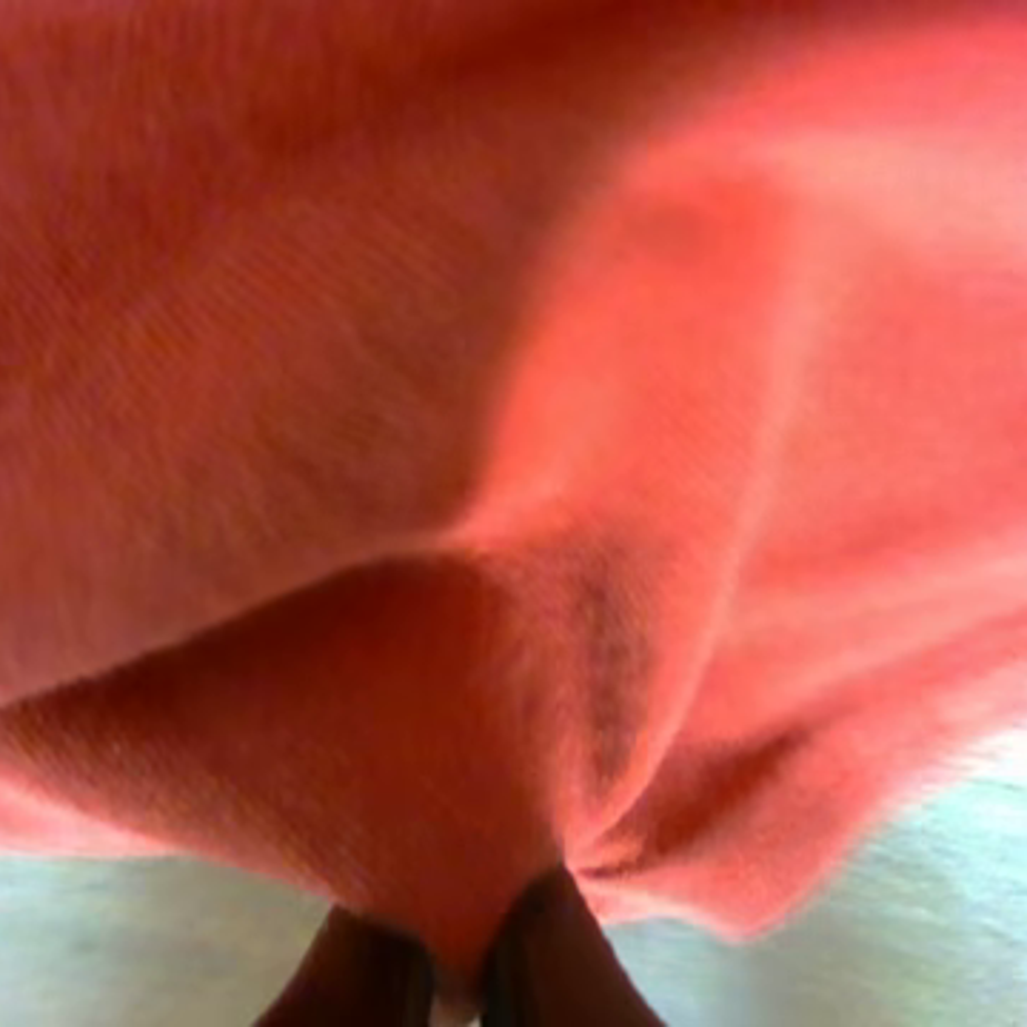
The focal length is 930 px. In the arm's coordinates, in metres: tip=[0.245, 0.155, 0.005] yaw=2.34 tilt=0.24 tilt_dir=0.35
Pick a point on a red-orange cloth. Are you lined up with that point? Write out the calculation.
Red-orange cloth: at (372, 446)
Spot straight below the gripper: (474, 690)
Offset right in the image ≈ -0.010 m
Offset up in the image ≈ 0.039 m
Image right, in the arm's axes = (cos(yaw), sin(yaw)) = (cos(2.34), sin(2.34)) = (-0.696, 0.718)
Image up, in the arm's axes = (-sin(yaw), cos(yaw)) = (-0.718, -0.696)
Move = offset right × image right + offset up × image up = -0.010 × (-0.696, 0.718) + 0.039 × (-0.718, -0.696) = (-0.021, -0.034) m
New position = tip + move = (0.245, 0.155) + (-0.021, -0.034) = (0.224, 0.121) m
Length of the move = √((-0.021)² + (-0.034)²) = 0.040 m
Lined up (within 0.02 m)? 0.040 ≥ 0.02, so no
